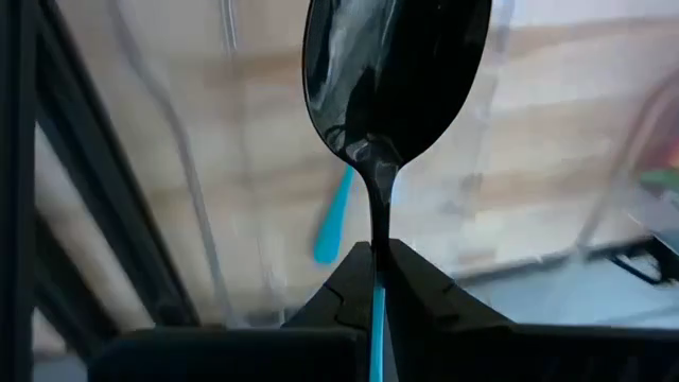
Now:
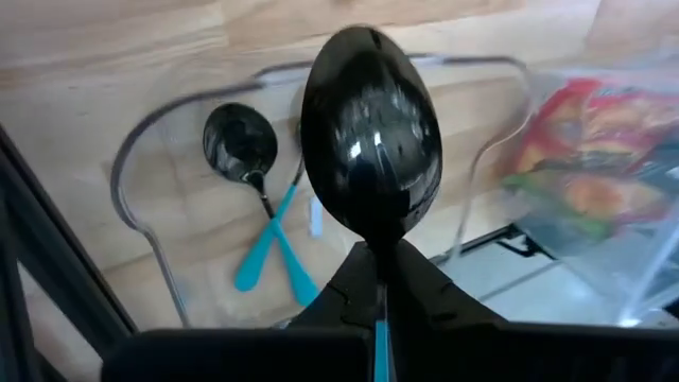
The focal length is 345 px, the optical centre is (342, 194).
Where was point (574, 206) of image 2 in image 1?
out of view
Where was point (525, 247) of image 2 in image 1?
[655, 273]
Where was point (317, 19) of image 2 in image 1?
out of view
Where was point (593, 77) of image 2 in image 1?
out of view
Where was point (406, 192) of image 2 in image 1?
moved
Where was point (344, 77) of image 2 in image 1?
out of view
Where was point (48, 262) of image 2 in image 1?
[89, 175]
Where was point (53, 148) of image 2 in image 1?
[104, 38]
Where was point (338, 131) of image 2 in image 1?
moved
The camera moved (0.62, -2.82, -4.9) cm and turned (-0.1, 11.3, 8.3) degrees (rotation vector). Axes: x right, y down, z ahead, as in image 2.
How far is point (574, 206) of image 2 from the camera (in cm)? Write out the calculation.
In image 1: out of view, so can't triangulate
Depth ~ 29.2 cm
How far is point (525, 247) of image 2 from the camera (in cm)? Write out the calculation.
In image 1: (655, 273)
Lens distortion: small
With the camera's turn undone = (655, 273) rotated by (0.1, -11.3, -8.3) degrees = (555, 226)
Shift in x = 555 - 525 = 30 px
Pixels from centre = 555 - 342 = 213 px
Depth = (focal length * move right - pixels from centre * move ahead) / shift = (345 * 0.62 - 213 * (-4.9)) / 30 = (213.9 - (-1043.7)) / 30 = 1257.6 / 30 = 41.9 cm
